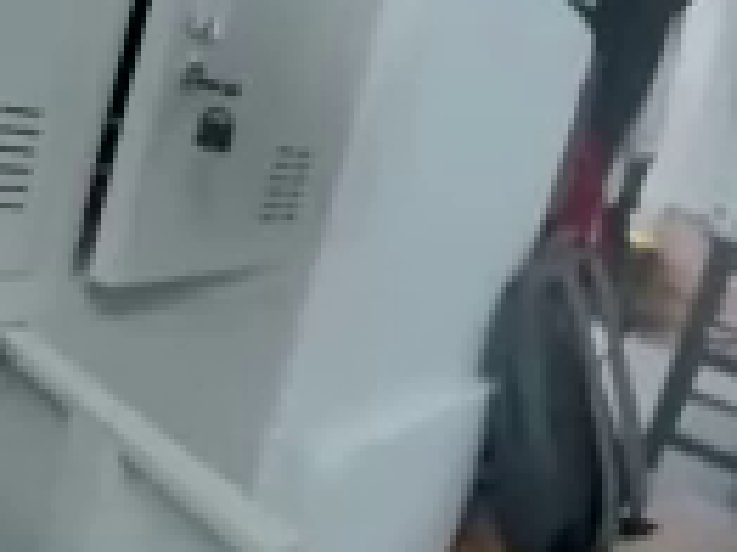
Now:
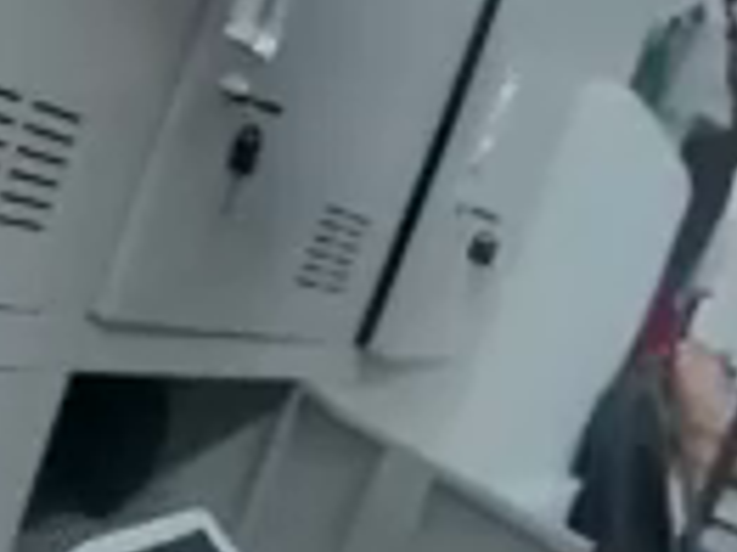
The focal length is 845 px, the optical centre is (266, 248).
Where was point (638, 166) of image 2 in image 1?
[521, 23]
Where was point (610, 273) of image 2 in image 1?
[488, 145]
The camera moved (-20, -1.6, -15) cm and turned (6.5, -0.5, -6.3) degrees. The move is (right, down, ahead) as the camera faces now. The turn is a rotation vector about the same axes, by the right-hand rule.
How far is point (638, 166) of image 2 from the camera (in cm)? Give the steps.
In image 1: (521, 23)
Lens distortion: too large to triangulate
Depth ≈ 102.5 cm
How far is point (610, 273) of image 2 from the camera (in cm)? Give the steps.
In image 1: (488, 145)
Lens distortion: too large to triangulate
Depth ≈ 111.0 cm
